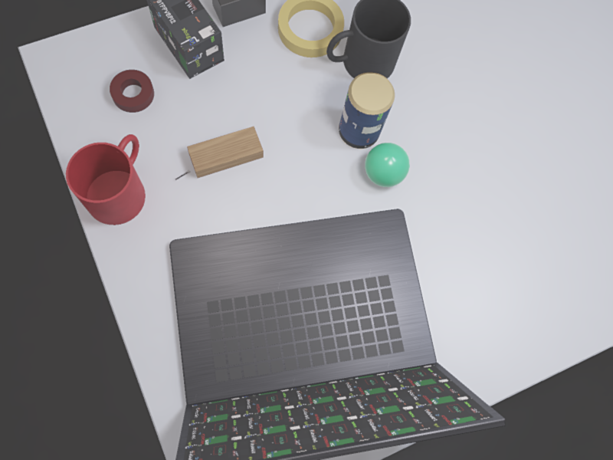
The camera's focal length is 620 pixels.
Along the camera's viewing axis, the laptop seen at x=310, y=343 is 0.86 metres out.
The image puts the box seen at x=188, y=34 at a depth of 0.92 metres.
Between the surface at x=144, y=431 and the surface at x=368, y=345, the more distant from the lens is the surface at x=144, y=431.
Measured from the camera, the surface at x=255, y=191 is 0.94 metres away.
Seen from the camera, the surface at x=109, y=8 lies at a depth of 2.03 metres.
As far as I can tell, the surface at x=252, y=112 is 0.98 metres from the camera.
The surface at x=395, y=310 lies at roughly 0.89 metres from the camera.
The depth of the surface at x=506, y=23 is 1.06 metres.
